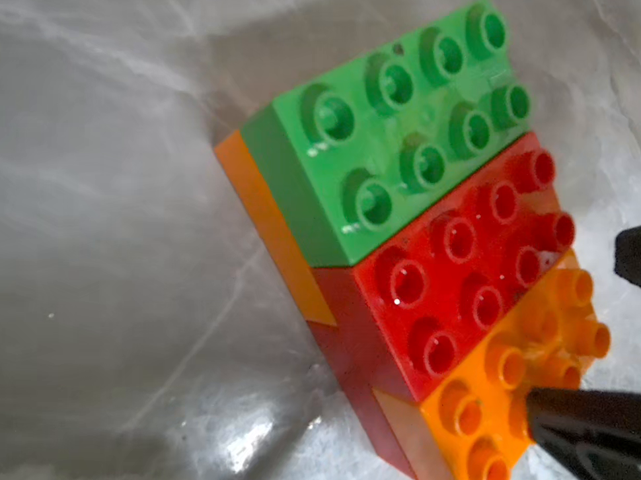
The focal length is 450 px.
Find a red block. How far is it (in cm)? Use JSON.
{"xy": [422, 298], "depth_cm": 9.0}
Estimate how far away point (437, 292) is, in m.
0.095
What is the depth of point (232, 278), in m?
0.112
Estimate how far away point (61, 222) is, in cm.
9.4
